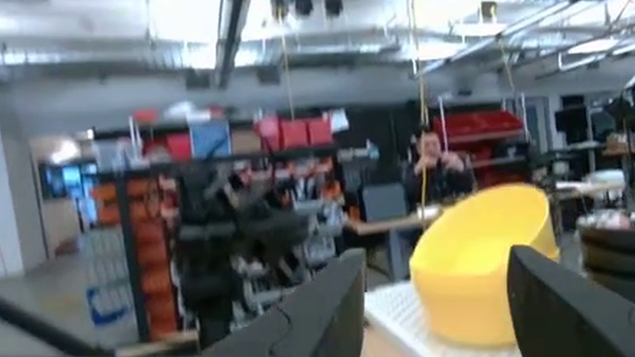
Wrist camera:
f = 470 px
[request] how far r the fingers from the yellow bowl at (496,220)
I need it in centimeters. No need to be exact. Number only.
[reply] 31
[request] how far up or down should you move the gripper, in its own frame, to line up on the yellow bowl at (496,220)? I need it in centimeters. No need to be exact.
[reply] down 11
